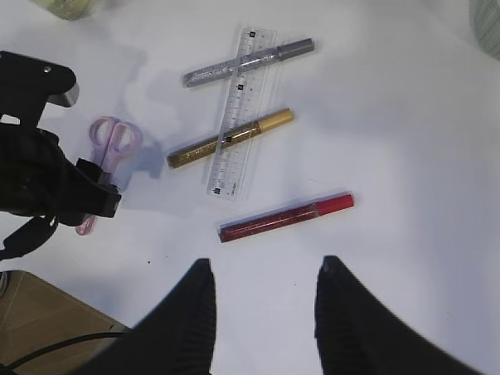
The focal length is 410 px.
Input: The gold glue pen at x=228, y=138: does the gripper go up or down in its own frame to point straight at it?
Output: Down.
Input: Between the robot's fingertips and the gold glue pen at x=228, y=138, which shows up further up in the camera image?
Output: The gold glue pen at x=228, y=138.
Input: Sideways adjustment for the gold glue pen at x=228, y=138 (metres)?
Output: 0.028 metres to the left.
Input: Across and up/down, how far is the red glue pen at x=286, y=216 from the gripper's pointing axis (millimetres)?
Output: 25 millimetres to the right and 110 millimetres down.
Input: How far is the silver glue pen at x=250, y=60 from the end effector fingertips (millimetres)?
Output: About 300 millimetres.
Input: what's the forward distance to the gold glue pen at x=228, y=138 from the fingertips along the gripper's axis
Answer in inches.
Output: About 10.7 inches.
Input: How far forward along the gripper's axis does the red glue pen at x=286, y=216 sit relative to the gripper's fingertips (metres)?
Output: About 0.229 metres.
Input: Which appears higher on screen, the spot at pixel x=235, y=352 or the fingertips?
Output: The fingertips.
